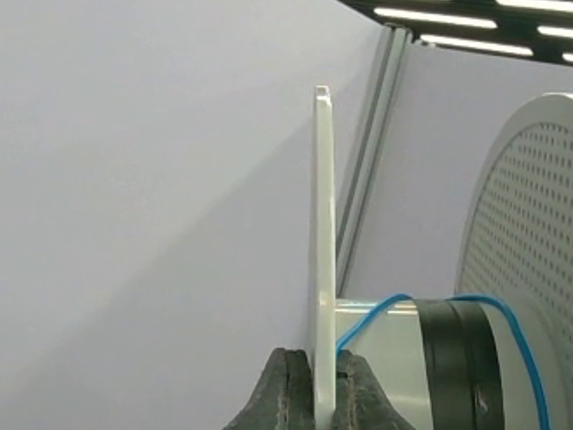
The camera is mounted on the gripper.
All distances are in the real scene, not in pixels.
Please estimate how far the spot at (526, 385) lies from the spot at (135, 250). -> 613 millimetres
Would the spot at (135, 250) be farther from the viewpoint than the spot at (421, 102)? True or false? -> false
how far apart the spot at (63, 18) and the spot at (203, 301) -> 353 millimetres
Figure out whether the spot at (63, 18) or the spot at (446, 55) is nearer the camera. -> the spot at (63, 18)
